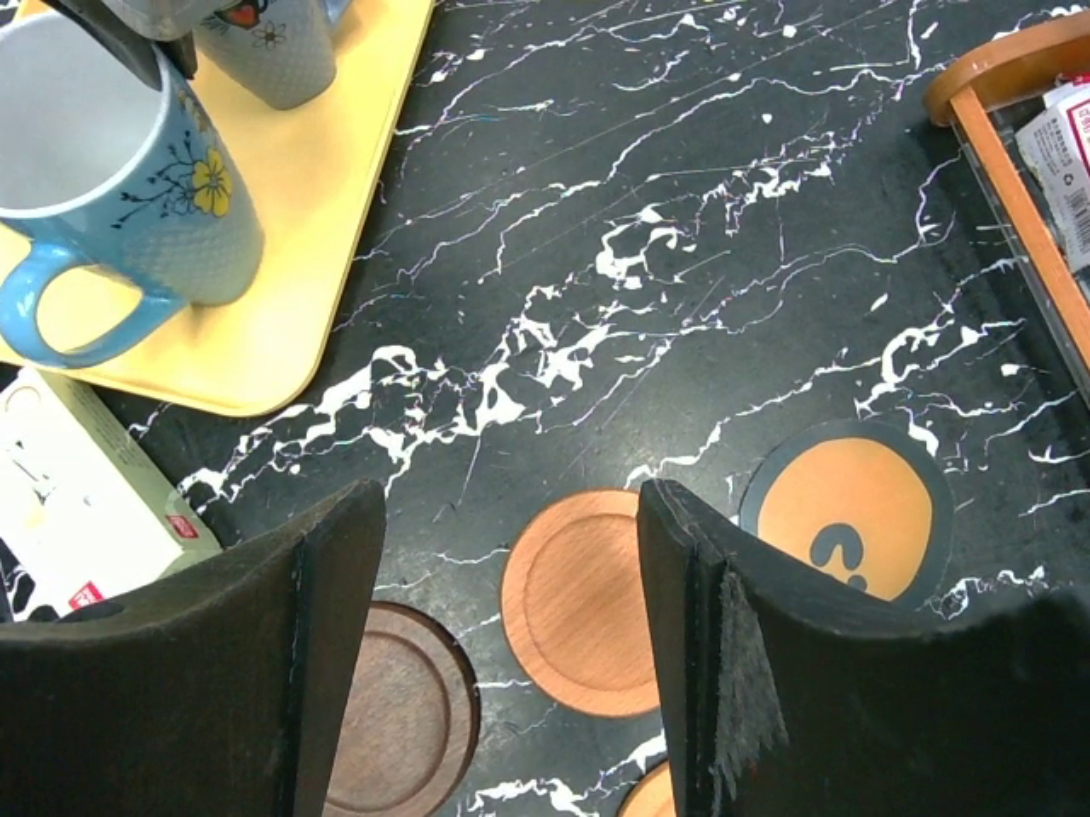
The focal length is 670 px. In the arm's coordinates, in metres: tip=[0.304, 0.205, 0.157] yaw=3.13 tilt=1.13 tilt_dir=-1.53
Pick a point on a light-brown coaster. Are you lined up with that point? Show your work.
Light-brown coaster: pixel (573, 591)
Spot straight below the gripper: (553, 534)
Gap right in the image ≈ 0.007 m
Gap up in the image ≈ -0.023 m
Image right, in the arm's axes = (cos(yaw), sin(yaw)) = (cos(3.13), sin(3.13)) = (-1.000, 0.012)
Image up, in the arm's axes = (-sin(yaw), cos(yaw)) = (-0.012, -1.000)
Move = gap right · image right + gap up · image up = 0.007 · (-1.000, 0.012) + (-0.023) · (-0.012, -1.000) = (-0.007, 0.023) m
New position = tip + move = (0.304, 0.205) + (-0.007, 0.023) = (0.297, 0.228) m
Length of the move = √((-0.007)² + 0.023²) = 0.024 m
Lined up (within 0.02 m)? 0.024 ≥ 0.02, so no
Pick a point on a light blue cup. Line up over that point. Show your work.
Light blue cup: pixel (149, 211)
Spot straight below the gripper: (553, 534)
Gap right in the image ≈ -0.132 m
Gap up in the image ≈ 0.104 m
Image right, in the arm's axes = (cos(yaw), sin(yaw)) = (cos(3.13), sin(3.13)) = (-1.000, 0.012)
Image up, in the arm's axes = (-sin(yaw), cos(yaw)) = (-0.012, -1.000)
Move = gap right · image right + gap up · image up = -0.132 · (-1.000, 0.012) + 0.104 · (-0.012, -1.000) = (0.131, -0.106) m
New position = tip + move = (0.304, 0.205) + (0.131, -0.106) = (0.435, 0.099) m
Length of the move = √(0.131² + (-0.106)²) = 0.169 m
Lined up already (within 0.02 m)? 0.169 ≥ 0.02, so no
